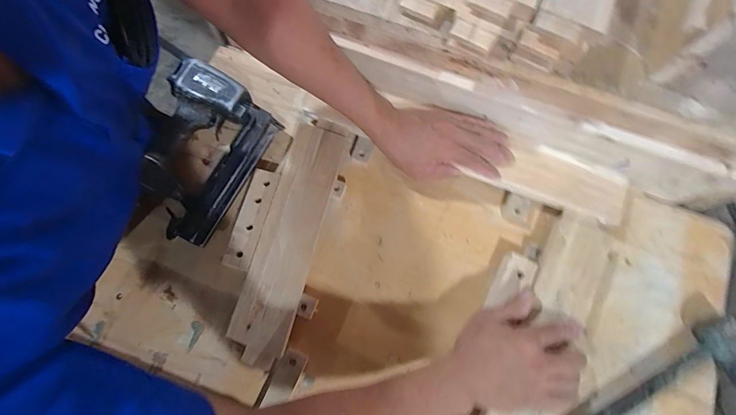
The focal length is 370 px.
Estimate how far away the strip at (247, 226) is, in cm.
50.0
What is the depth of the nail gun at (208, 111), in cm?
52.1
